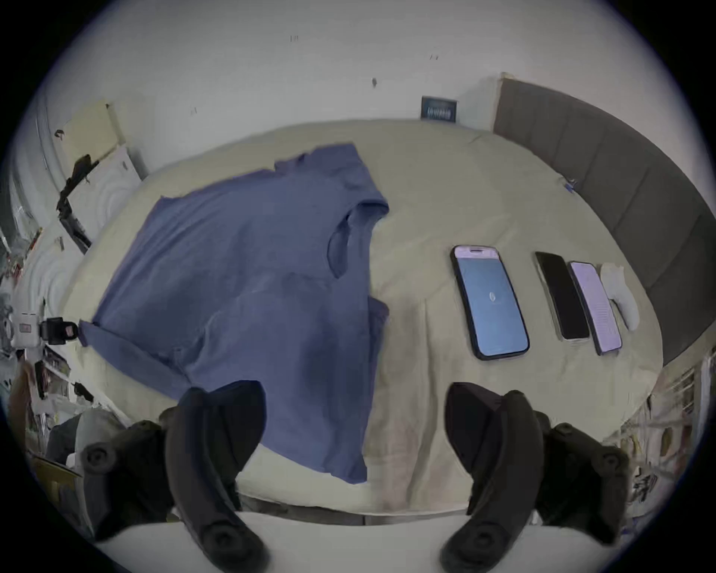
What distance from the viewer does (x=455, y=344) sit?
0.638 feet

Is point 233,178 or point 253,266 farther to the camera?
point 233,178

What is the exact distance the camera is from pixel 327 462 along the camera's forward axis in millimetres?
140

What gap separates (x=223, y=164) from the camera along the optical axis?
53.9 centimetres

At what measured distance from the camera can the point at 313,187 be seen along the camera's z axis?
35.0 centimetres

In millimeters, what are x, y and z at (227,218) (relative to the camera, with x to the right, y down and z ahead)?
(-239, -125, 327)

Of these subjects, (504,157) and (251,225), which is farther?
(504,157)

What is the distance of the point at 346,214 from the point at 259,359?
22.3 centimetres

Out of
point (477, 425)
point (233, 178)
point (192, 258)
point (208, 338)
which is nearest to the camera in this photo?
point (477, 425)

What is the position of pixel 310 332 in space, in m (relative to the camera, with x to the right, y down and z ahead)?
(-0.047, 0.046, 0.204)

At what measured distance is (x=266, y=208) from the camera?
1.084 feet

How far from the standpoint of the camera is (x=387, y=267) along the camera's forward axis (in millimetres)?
249

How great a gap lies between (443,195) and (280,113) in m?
0.966

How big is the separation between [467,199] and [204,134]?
1351mm

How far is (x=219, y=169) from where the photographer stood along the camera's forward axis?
0.509m

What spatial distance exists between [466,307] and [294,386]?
7.66 inches

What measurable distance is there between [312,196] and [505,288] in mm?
324

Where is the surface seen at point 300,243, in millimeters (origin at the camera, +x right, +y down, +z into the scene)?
(-77, -59, 275)

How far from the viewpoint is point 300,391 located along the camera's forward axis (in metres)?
0.175

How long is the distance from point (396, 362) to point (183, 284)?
31.3cm

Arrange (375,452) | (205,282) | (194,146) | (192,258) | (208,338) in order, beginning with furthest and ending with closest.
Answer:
(194,146), (192,258), (205,282), (208,338), (375,452)

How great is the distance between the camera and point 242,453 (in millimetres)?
65

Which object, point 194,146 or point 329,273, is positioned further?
point 194,146
